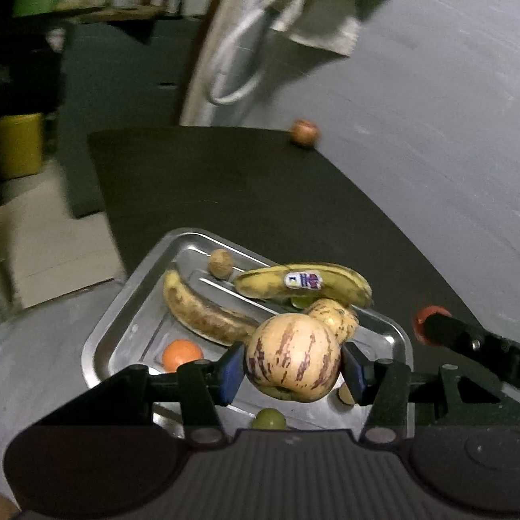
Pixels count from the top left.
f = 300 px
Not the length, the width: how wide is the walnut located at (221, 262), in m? 0.025 m
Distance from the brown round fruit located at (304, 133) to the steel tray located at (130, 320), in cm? 51.3 cm
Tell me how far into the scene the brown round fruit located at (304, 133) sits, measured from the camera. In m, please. 0.575 m
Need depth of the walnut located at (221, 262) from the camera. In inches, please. 11.0 in
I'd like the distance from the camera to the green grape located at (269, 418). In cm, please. 20.4 cm
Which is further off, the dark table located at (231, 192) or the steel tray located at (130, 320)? The dark table
